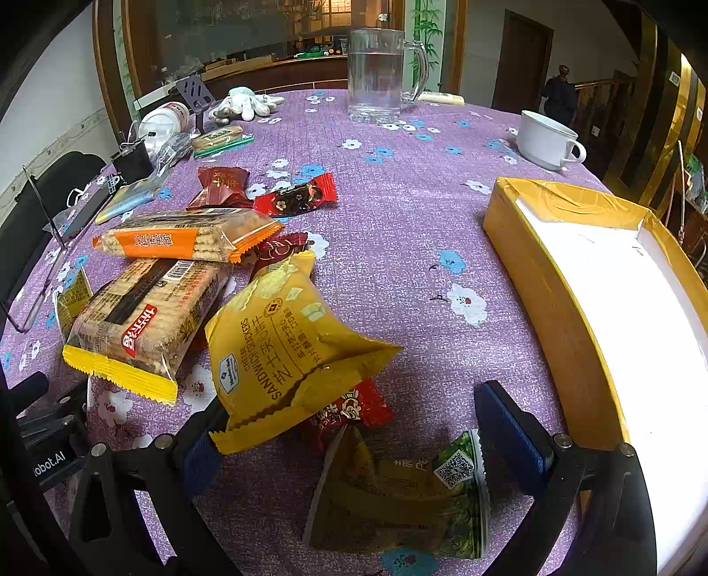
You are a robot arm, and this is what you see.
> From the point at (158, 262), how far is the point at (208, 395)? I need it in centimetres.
Roughly 8.4 centimetres
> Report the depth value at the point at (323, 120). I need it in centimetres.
Roughly 32.9 centimetres
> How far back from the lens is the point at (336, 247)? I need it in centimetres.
Roughly 16.4 centimetres
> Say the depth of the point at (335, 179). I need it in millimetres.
Roughly 216 millimetres
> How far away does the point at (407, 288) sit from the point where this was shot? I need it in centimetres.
Roughly 14.5 centimetres
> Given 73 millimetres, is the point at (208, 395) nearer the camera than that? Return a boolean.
False
